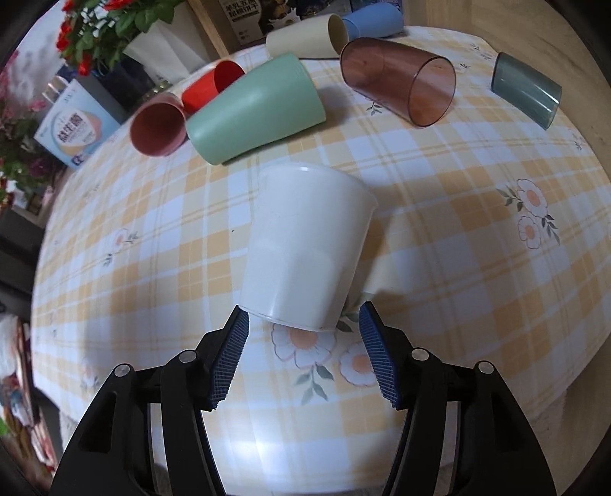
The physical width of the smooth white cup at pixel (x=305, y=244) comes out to 2.1 in.
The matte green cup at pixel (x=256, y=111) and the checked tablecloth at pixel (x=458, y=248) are 6.6 in apart.
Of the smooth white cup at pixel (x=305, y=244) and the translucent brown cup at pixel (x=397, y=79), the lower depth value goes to the smooth white cup.
